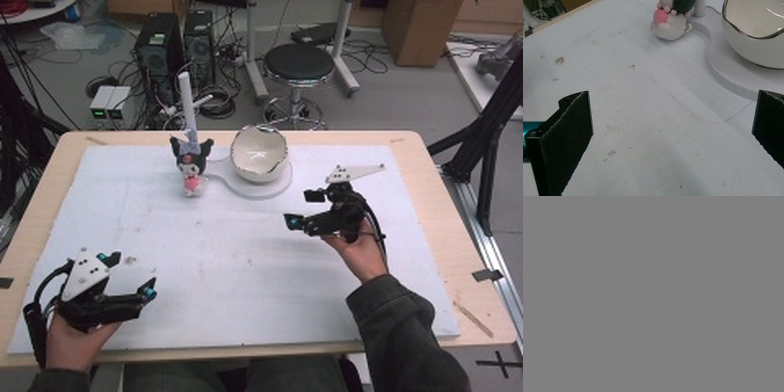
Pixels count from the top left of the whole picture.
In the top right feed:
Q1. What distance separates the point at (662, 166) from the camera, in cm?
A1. 20.3 cm

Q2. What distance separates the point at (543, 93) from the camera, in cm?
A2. 32.2 cm

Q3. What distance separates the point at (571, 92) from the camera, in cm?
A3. 30.9 cm

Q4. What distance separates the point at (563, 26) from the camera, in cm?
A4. 47.4 cm

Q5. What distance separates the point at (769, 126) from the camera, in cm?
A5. 9.2 cm

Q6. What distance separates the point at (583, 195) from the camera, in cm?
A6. 20.1 cm

